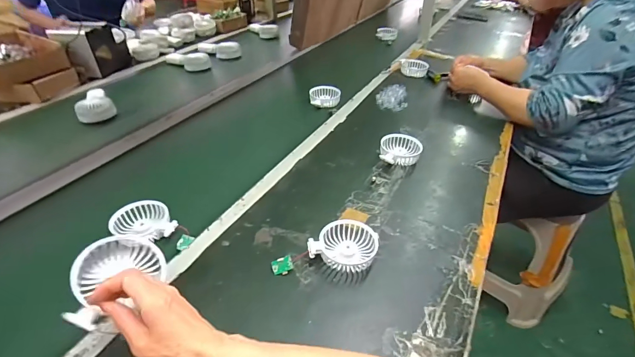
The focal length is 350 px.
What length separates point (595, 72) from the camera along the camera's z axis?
734 millimetres

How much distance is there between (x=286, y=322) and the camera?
455 millimetres

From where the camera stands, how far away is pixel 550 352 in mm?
1098

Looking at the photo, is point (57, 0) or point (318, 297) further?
point (57, 0)

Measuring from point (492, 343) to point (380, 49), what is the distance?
46.45 inches

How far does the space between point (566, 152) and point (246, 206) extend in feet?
2.655

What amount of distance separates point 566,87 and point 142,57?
131.0 centimetres

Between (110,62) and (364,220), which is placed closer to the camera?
(364,220)

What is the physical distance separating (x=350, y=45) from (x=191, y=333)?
4.339ft

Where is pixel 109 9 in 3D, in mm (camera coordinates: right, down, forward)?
(-891, -725, 1566)

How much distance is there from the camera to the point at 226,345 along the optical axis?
1.131ft

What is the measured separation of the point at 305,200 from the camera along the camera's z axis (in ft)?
2.095

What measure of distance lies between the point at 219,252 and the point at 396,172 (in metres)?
0.386

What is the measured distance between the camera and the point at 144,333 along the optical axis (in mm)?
340

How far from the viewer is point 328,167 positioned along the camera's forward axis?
716 millimetres

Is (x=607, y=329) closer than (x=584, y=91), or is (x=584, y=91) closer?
(x=584, y=91)

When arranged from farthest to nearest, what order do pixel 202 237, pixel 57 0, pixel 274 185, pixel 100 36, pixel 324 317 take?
pixel 57 0, pixel 100 36, pixel 274 185, pixel 202 237, pixel 324 317

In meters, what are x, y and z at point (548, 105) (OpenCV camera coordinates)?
(0.546, -0.173, 0.800)

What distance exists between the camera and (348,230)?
22.20 inches

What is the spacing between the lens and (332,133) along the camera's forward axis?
832mm

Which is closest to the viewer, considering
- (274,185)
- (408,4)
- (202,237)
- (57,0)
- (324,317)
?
(324,317)

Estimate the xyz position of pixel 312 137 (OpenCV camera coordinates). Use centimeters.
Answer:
(-1.0, -9.7, 83.6)

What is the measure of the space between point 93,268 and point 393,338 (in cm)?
37.5
